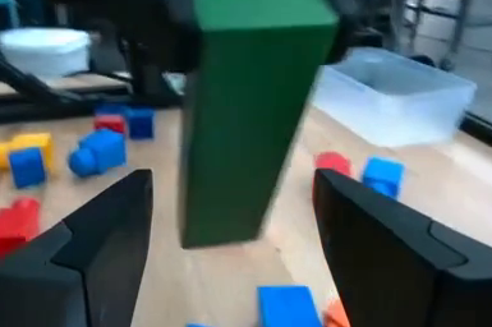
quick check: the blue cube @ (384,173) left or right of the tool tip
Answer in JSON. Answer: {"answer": "right"}
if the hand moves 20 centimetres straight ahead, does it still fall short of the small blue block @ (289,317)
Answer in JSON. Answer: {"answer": false}
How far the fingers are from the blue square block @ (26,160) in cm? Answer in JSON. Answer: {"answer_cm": 34.2}
